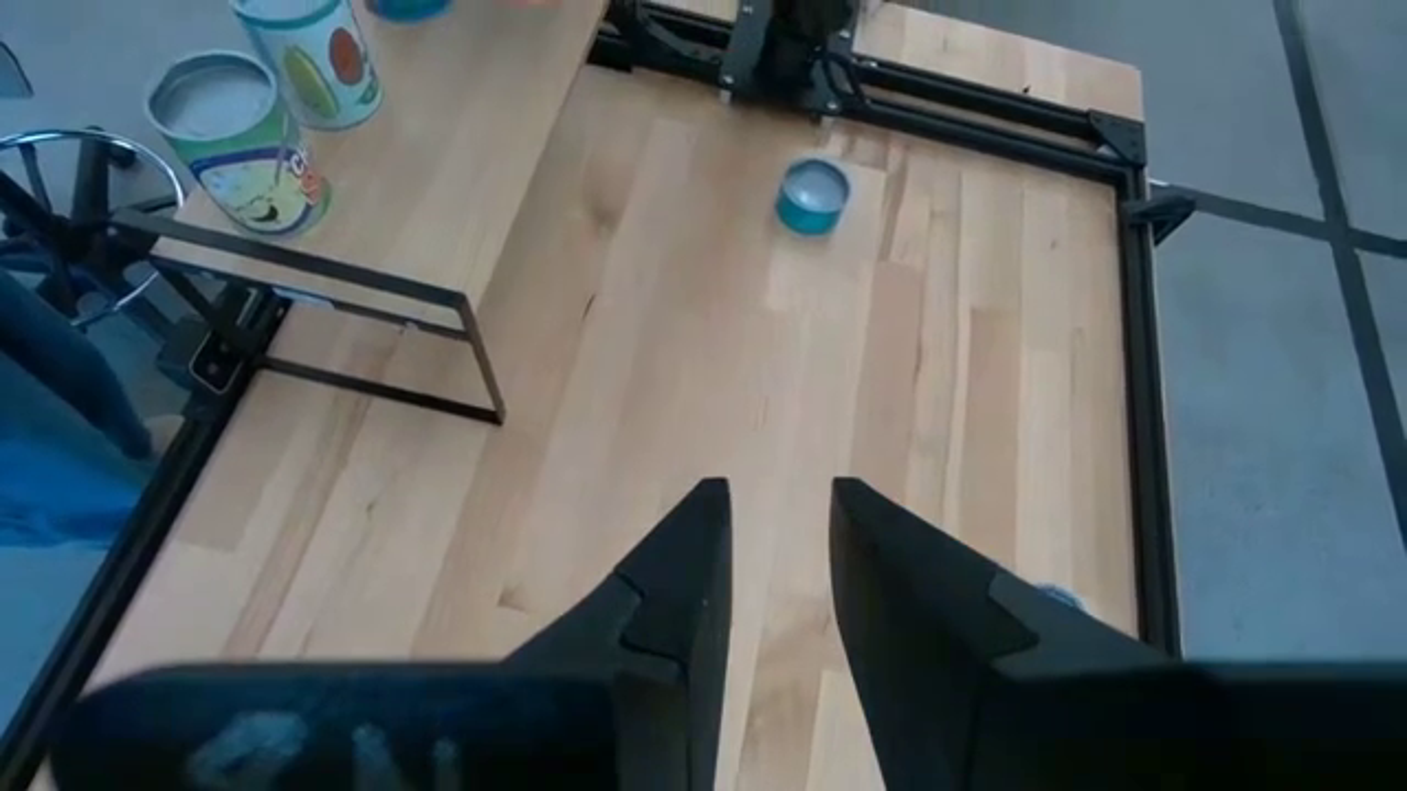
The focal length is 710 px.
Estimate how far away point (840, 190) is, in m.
0.658
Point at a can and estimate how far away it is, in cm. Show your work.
Pixel: (216, 110)
Edges: (197, 178), (286, 110)
Span in pixels = sqrt((286 - 197)^2 + (178 - 110)^2) = 112 px
True span: about 6.0 cm
Depth = focal length * true span / span in pixels = 710 * 6.0 / 112 = 38.0 cm
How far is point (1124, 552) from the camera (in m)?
0.575
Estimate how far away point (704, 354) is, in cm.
60.4
